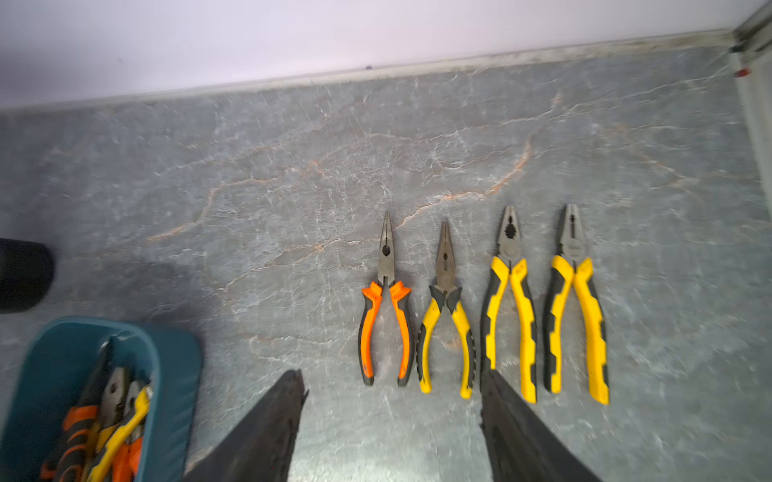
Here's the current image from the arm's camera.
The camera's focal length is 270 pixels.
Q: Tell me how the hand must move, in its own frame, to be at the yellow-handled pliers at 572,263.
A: Go 0.181 metres right, 0.056 metres down and 0.167 metres forward.
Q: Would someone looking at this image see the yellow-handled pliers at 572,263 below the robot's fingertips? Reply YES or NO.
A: NO.
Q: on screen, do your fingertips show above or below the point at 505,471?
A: The fingertips appear above the point at 505,471 in the image.
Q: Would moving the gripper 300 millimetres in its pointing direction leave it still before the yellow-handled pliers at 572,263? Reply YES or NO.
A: NO
